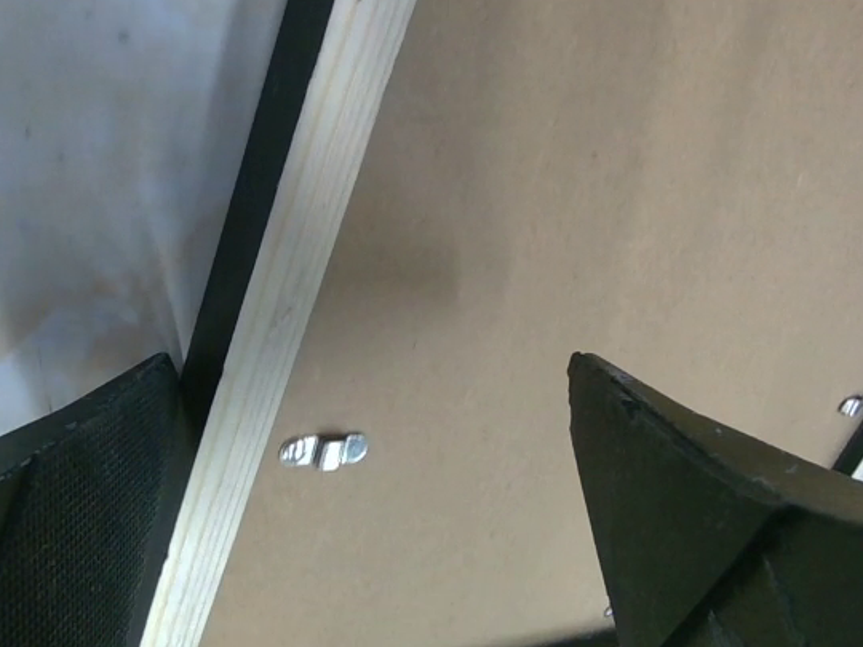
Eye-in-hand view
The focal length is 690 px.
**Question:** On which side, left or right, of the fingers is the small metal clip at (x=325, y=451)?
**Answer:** Left

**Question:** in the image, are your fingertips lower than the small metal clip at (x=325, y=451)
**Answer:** No

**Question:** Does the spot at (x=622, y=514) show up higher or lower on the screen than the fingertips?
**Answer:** Lower

